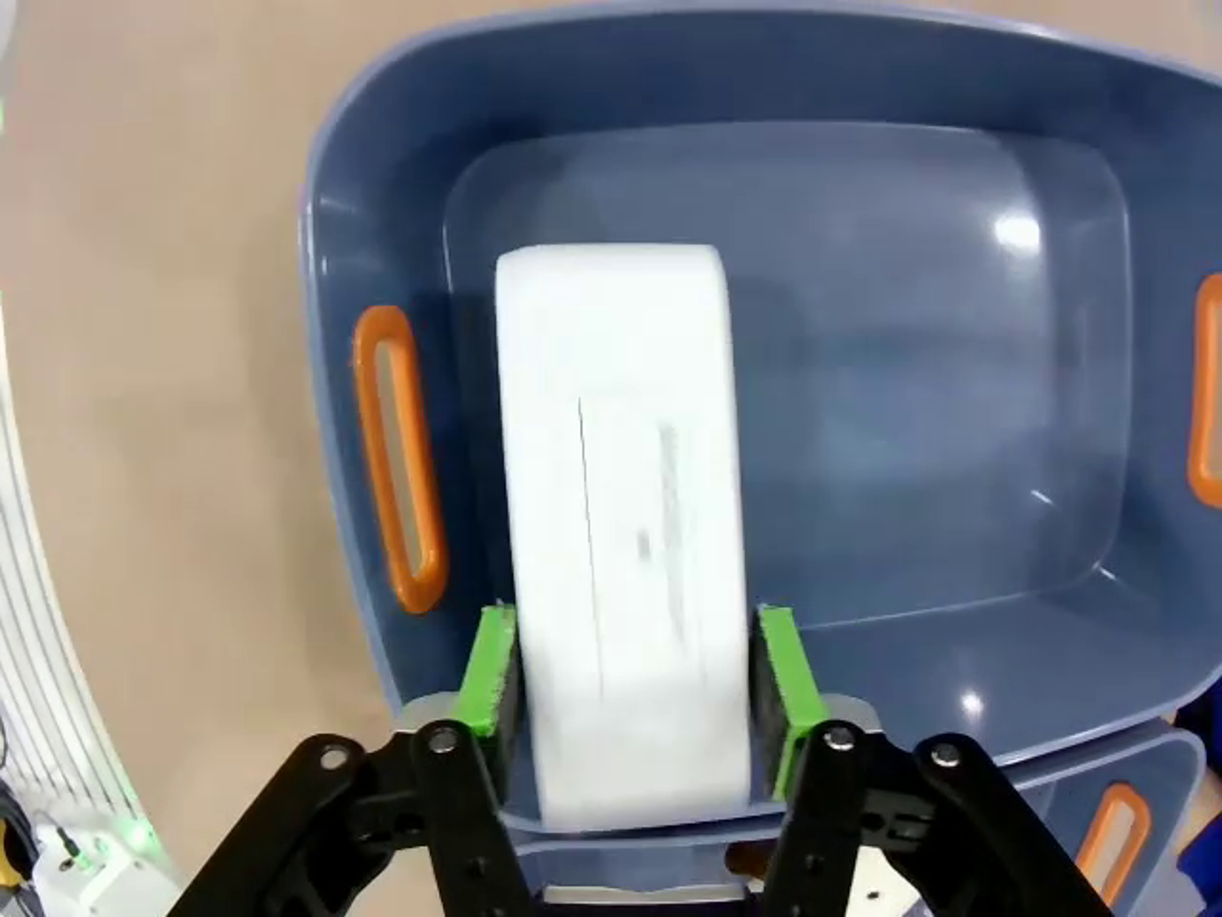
[request] What's the grasp width for the digital clock @ (623, 516)?
[reply] Roughly 0.04 meters.
[request] What distance separates the digital clock @ (623, 516) from the camera?
[reply] Roughly 0.13 meters.
